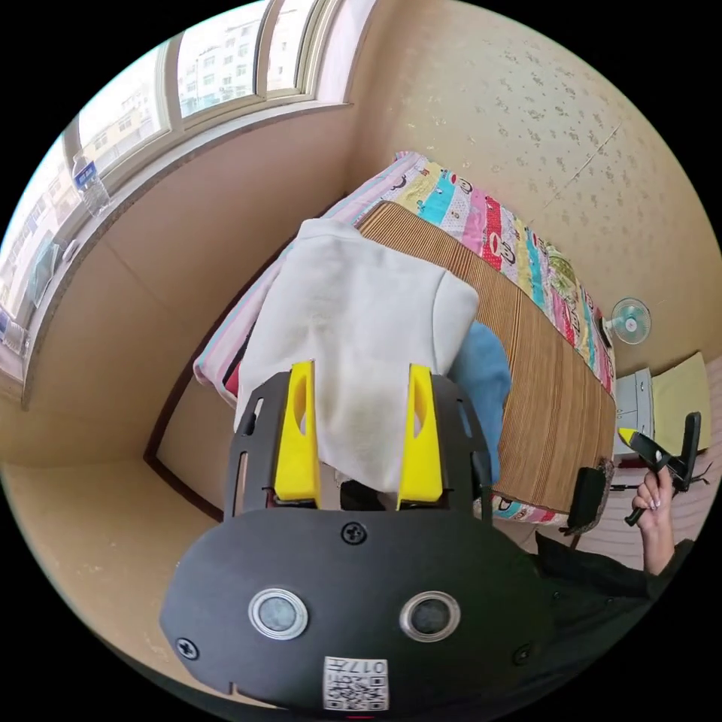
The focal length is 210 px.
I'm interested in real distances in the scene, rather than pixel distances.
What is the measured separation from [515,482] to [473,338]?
609 millimetres

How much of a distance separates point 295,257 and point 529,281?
3.724 ft

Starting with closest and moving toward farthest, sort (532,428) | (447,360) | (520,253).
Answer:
(447,360), (532,428), (520,253)

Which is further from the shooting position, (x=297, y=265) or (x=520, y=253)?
(x=520, y=253)

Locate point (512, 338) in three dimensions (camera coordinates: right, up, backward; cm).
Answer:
(57.0, 12.0, -68.9)

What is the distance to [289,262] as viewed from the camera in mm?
228

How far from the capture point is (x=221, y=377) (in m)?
0.330

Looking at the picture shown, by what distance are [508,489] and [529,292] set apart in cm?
87.4

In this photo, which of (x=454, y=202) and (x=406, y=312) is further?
(x=454, y=202)

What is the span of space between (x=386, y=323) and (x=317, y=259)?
115 mm

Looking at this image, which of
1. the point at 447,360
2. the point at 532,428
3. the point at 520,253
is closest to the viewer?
the point at 447,360

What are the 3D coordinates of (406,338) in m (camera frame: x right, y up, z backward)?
(0.041, 0.029, -0.200)

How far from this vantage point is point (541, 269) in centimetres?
91.0

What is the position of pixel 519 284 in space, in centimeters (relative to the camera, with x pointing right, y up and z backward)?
(72.6, 39.4, -78.3)

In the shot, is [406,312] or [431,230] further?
[431,230]

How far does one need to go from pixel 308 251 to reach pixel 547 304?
48.00 inches

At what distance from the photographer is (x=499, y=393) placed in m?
0.327

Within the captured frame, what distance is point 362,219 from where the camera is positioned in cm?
63.8

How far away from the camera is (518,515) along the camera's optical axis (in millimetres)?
553

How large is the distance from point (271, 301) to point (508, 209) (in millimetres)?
1693

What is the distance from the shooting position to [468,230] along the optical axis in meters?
0.788

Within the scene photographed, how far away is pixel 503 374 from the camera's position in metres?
0.334

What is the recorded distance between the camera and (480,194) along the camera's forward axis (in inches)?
37.62
